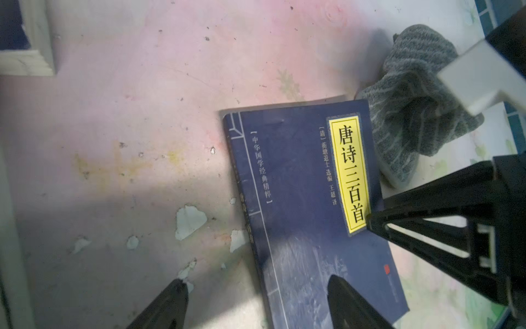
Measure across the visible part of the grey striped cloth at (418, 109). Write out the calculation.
True size ≈ 11.0 cm
Opposite edges: (392, 45), (436, 153)
Apparent size = sqrt((436 - 392)^2 + (153 - 45)^2) = 117 px
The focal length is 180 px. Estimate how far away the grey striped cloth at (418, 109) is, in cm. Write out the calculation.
Depth = focal length * true size / apparent size = 180 * 11.0 / 117 = 16.9 cm
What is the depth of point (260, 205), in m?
0.12
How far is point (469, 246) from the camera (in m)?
0.10
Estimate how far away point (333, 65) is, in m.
0.18
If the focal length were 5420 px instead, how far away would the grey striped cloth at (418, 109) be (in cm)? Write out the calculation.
Depth = focal length * true size / apparent size = 5420 * 11.0 / 117 = 509.6 cm
